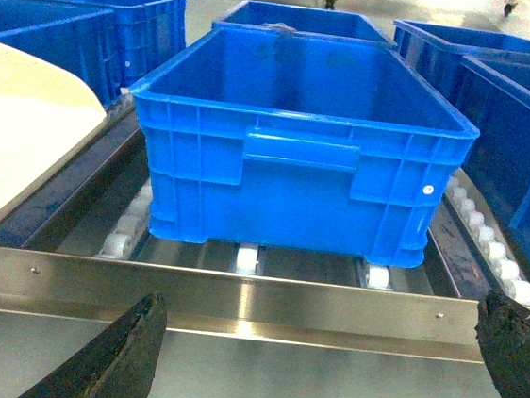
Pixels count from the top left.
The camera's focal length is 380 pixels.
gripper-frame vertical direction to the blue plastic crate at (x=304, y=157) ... down
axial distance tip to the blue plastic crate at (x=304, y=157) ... 24.0 cm
